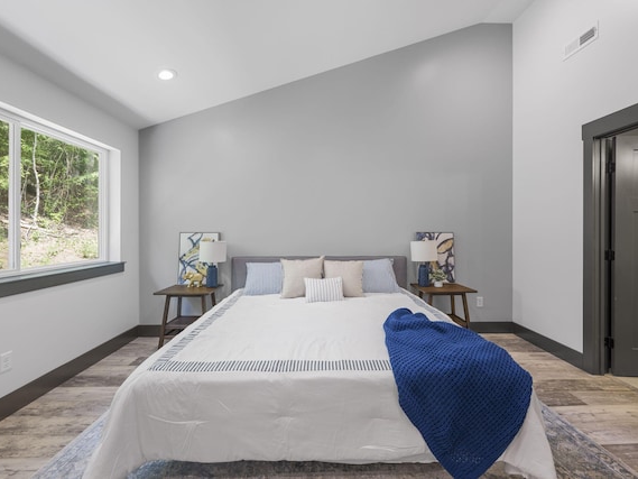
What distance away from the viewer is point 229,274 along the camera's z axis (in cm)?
396

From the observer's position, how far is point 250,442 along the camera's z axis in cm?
157

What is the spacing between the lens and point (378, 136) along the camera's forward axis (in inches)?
154

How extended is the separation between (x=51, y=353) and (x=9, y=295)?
0.63 meters

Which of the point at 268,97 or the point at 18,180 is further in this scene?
the point at 268,97

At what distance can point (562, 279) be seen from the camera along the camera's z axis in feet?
10.3

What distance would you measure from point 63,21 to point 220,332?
222 centimetres

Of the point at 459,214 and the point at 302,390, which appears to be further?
the point at 459,214

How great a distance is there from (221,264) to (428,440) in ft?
9.86

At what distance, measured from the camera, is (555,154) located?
319 centimetres

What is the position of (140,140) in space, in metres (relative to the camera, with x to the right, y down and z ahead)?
(-2.08, -1.15, 3.98)

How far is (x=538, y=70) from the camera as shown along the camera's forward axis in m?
3.41

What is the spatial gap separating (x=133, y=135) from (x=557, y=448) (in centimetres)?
465

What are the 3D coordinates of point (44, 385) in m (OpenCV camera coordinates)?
(-2.07, 1.10, 2.59)

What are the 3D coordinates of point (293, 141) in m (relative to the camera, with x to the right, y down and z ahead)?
(-0.30, -1.13, 3.92)

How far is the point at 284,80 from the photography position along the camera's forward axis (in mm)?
3807

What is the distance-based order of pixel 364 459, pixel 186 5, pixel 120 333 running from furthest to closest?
pixel 120 333 > pixel 186 5 > pixel 364 459

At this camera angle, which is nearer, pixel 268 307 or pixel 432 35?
pixel 268 307

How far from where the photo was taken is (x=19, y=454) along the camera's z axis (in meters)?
1.88

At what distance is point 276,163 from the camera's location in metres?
3.92

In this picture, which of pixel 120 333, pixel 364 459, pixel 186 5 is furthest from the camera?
pixel 120 333

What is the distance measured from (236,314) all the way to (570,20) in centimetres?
386

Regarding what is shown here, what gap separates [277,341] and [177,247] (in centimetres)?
247
